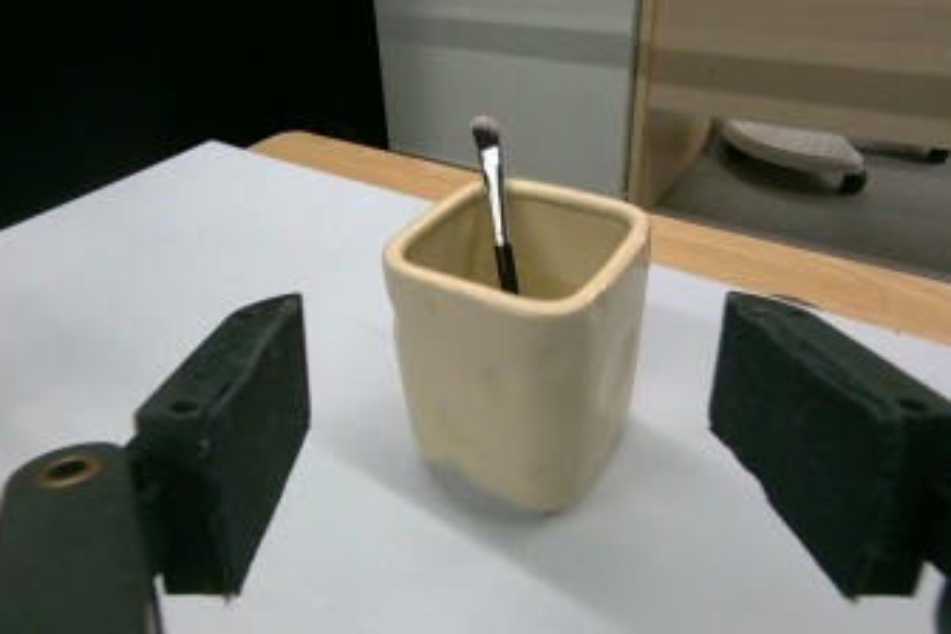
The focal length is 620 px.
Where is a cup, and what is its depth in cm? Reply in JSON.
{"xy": [516, 360], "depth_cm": 19.6}
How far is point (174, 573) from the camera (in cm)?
7.0
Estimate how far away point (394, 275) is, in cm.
21.3
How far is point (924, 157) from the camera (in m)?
1.762
